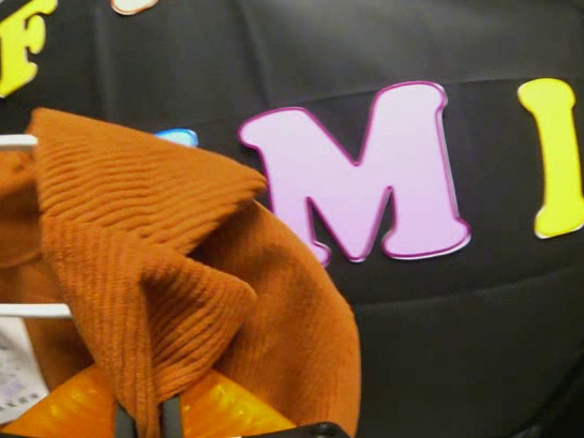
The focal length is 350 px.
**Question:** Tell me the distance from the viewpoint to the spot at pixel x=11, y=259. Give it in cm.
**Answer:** 11.7 cm

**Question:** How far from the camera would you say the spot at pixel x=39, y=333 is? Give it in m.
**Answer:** 0.129 m

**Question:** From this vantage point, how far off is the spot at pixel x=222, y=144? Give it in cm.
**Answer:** 53.5 cm

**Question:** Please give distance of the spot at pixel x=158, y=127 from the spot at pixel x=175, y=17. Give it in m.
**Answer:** 0.255 m

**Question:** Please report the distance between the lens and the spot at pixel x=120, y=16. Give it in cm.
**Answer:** 52.9 cm

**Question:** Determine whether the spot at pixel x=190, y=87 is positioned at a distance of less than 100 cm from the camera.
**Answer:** Yes

